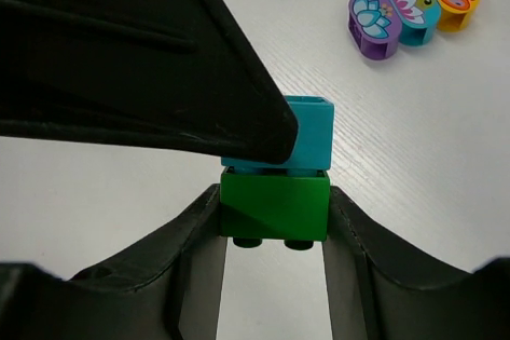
the green brick located at x=263, y=206 real-world length = 3.1 cm
the green brick located at x=263, y=206 est. width = 2.0 cm
the green brick located at x=263, y=206 distance from viewpoint = 12.3 cm
camera-to-purple brick located at x=374, y=19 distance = 39.1 cm
